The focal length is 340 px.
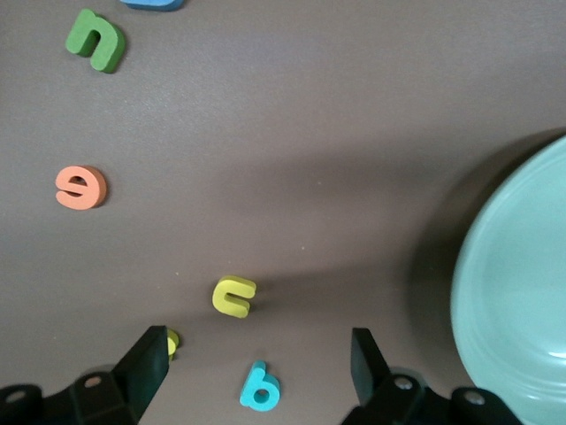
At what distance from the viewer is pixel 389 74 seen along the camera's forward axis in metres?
0.188

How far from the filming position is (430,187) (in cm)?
20.1

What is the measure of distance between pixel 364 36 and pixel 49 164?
0.639ft

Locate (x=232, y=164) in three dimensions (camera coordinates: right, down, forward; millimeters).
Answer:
(-31, -29, 200)

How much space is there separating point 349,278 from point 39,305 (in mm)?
202

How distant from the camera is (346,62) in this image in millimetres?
187

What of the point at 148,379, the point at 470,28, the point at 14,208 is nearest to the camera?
the point at 148,379

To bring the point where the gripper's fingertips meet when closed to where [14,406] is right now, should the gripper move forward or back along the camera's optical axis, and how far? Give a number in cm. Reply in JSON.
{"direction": "back", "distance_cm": 6.9}

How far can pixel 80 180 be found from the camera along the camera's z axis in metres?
0.200

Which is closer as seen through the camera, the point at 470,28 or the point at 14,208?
the point at 470,28

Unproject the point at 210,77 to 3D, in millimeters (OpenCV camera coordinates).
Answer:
(-41, -76, 189)

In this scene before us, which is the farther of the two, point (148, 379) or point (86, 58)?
point (86, 58)

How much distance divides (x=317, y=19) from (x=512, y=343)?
0.230m

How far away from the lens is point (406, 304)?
0.219m

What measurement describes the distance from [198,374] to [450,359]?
171 millimetres

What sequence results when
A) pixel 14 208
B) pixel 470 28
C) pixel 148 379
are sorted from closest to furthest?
pixel 148 379 → pixel 470 28 → pixel 14 208

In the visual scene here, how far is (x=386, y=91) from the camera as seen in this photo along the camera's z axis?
0.624ft

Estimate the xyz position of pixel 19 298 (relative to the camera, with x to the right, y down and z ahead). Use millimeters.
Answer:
(-173, 55, 220)

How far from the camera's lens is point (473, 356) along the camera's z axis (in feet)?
0.672

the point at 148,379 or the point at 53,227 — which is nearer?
the point at 148,379

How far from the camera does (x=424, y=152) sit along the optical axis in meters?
0.197

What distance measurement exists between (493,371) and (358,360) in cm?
13.7

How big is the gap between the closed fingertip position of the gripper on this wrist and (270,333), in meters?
0.064

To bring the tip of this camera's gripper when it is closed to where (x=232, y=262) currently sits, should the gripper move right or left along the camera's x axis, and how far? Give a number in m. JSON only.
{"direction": "left", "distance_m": 0.022}

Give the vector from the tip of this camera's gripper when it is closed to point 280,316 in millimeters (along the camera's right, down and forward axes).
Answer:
(8, 7, 58)

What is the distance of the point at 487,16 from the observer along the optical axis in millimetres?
181

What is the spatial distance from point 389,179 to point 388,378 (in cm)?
12.0
